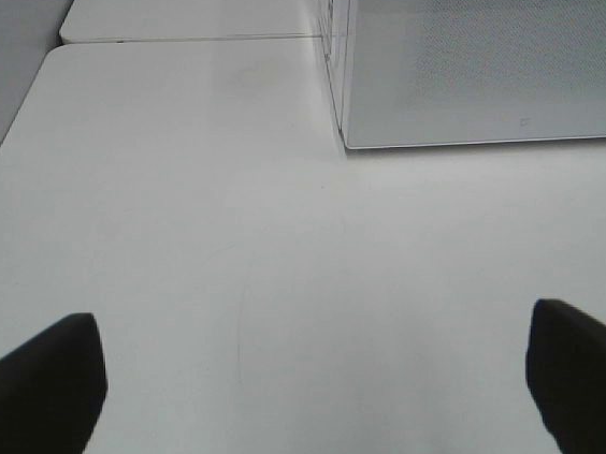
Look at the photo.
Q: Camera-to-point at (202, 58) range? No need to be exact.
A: 675 mm
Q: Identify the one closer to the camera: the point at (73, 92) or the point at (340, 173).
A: the point at (340, 173)
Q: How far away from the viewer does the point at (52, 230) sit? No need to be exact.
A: 490 mm
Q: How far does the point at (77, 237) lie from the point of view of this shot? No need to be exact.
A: 483 mm
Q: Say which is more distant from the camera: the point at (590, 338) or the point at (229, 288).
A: the point at (229, 288)
